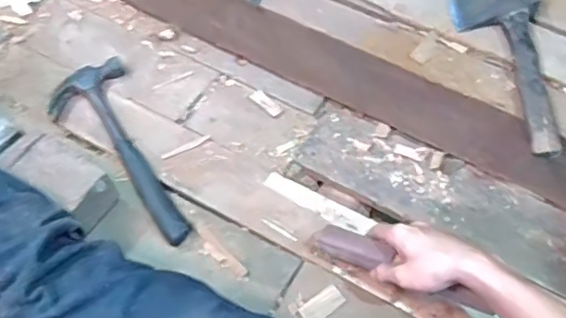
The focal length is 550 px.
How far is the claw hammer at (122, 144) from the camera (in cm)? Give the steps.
Edge pixels: (99, 64), (174, 246)
Actual span parallel to the image plane: about 27.3 cm
Span in pixels = sqrt((174 - 99)^2 + (246 - 64)^2) = 197 px
Depth = focal length * actual span / span in pixels = 550 * 27.3 / 197 = 76.2 cm
